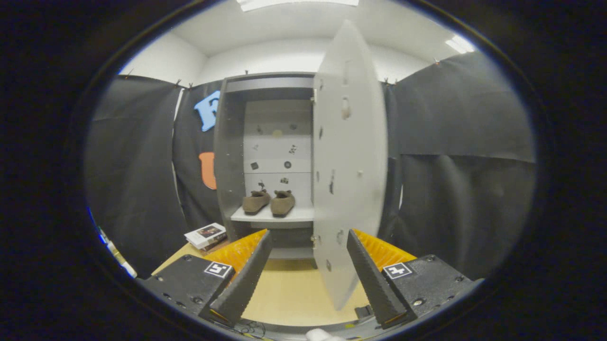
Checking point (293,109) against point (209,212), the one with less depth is point (293,109).
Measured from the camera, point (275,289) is 46.0 centimetres away.
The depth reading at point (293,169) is 80.9 centimetres.
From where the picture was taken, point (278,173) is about 80.3 centimetres away.
